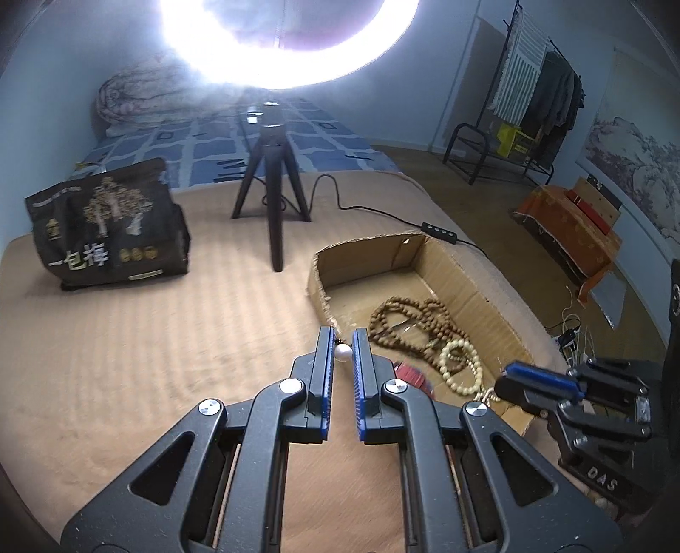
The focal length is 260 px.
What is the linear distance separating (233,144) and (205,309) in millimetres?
553

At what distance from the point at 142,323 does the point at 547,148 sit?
9.176 feet

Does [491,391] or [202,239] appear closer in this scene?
[491,391]

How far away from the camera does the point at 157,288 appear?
10.48 inches

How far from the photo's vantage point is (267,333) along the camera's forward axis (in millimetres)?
263

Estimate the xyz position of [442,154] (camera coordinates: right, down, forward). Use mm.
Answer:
(872, -989, 1991)

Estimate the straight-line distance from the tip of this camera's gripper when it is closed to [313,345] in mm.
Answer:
143

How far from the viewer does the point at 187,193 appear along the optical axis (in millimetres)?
408

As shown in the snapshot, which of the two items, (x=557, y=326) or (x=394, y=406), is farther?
(x=557, y=326)

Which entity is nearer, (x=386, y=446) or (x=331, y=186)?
(x=386, y=446)

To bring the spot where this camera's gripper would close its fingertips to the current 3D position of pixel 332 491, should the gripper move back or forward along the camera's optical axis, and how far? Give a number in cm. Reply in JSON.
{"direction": "forward", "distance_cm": 3.2}

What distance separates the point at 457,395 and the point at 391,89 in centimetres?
183.1

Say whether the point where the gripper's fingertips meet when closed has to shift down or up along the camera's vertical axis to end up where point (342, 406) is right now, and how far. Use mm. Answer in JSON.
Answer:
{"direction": "down", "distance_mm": 95}

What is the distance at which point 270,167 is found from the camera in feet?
0.92

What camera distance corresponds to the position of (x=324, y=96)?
134.9 cm

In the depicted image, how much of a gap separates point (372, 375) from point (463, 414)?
3.6 centimetres

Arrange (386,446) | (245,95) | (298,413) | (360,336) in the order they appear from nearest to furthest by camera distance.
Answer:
(298,413), (360,336), (386,446), (245,95)

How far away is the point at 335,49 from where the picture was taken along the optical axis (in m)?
0.20

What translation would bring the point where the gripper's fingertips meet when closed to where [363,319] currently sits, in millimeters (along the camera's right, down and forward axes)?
(25, 22, 160)

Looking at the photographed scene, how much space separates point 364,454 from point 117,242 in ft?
1.14

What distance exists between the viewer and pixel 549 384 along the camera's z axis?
0.10 meters

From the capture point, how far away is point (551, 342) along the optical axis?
329 mm

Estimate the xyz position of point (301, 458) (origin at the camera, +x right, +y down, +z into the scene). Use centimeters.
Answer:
(-3.4, 16.3, 18.0)

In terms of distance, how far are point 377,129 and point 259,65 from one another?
5.618ft

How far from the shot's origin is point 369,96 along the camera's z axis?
1454 mm

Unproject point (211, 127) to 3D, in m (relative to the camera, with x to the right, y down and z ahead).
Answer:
(-0.436, -0.475, 0.710)

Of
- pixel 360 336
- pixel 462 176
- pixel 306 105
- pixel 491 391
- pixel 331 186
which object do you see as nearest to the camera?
pixel 360 336
